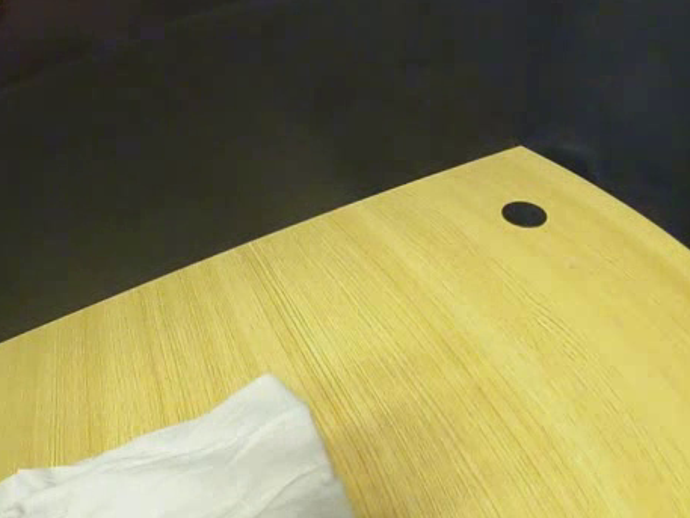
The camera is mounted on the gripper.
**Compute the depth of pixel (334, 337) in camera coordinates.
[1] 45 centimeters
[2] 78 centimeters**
[1]

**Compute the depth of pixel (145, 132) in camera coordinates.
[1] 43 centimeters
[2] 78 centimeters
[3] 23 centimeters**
[1]

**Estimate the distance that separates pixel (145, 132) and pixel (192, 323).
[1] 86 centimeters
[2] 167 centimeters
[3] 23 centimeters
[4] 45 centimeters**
[3]

